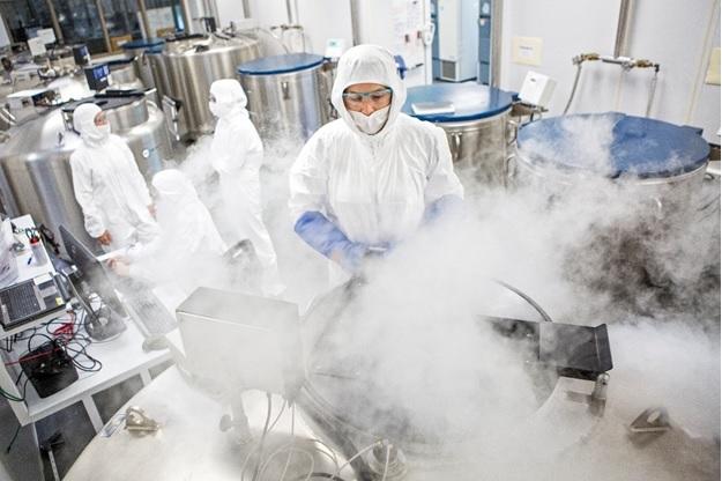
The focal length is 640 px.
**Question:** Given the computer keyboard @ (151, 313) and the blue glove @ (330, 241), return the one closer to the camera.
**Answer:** It looks like the blue glove is nearer.

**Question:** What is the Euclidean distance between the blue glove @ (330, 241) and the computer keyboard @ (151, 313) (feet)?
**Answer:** I get 3.5 feet.

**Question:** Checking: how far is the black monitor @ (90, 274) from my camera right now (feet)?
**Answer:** About 8.4 feet.

